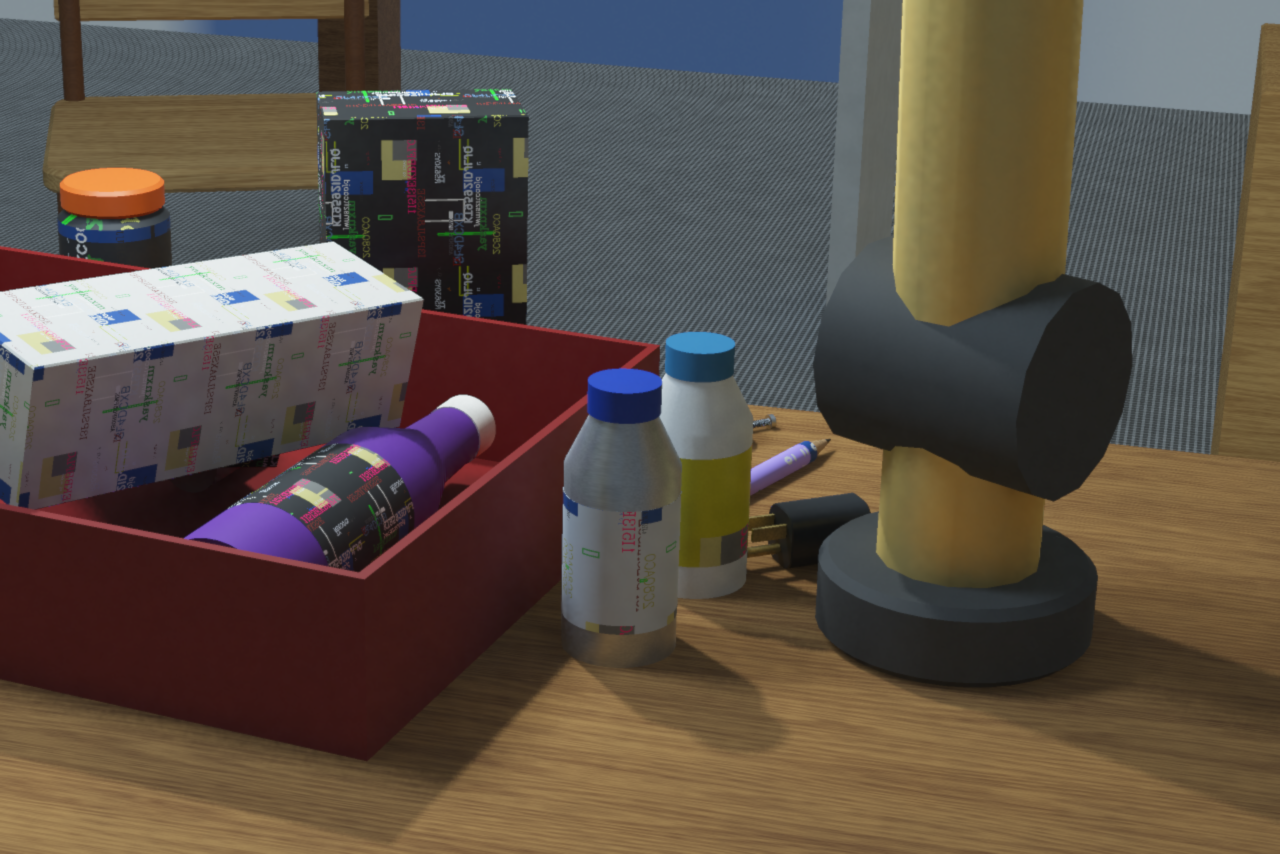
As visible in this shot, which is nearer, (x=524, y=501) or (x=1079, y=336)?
(x=1079, y=336)

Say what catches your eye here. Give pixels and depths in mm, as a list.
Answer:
- bottle [709,461]: 1011 mm

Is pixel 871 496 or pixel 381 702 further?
pixel 871 496

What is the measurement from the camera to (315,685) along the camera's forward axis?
0.885 metres

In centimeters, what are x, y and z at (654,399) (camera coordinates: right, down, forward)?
(0.6, -1.1, 94.3)

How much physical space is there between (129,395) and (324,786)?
195 mm

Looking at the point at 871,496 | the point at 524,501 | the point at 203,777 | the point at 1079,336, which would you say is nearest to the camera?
the point at 203,777

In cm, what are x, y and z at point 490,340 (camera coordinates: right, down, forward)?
(-7.3, -4.2, 115.3)

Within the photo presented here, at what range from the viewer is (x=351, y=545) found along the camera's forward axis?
38.31 inches

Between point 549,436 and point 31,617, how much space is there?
22.8 cm

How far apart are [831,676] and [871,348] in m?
0.136

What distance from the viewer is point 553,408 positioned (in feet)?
3.778

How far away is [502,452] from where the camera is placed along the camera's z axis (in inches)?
46.07

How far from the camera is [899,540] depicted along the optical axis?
0.975 m

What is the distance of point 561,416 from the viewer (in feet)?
3.374

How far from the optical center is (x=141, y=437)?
97.7 cm

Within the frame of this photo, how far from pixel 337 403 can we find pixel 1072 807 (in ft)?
1.241

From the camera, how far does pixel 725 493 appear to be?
40.14 inches
